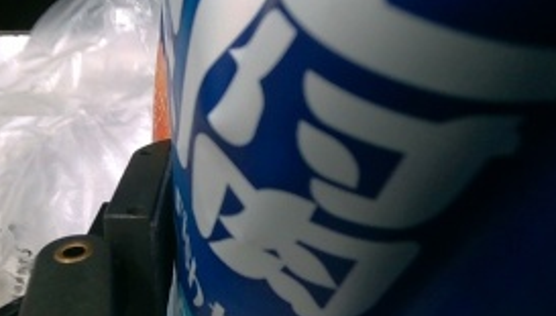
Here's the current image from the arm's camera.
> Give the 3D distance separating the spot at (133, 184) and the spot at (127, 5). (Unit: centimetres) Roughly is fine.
about 14cm
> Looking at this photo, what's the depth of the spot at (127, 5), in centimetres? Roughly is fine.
about 20cm
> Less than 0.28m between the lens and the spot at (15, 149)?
yes
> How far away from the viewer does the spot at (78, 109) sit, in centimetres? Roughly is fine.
about 18cm
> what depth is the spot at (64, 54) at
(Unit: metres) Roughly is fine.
about 0.18m
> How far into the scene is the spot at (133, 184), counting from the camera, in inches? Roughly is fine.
about 3in
